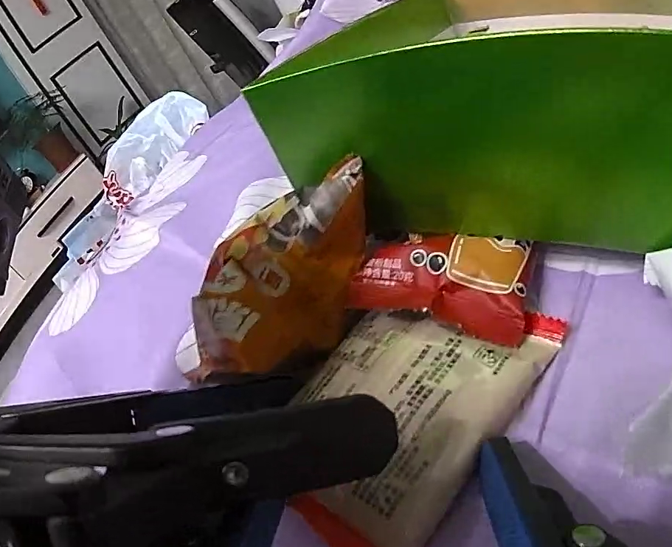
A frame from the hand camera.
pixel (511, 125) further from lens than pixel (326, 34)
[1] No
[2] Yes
1
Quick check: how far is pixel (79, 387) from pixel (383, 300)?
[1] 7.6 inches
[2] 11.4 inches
1
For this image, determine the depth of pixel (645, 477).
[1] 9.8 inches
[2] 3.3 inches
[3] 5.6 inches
2
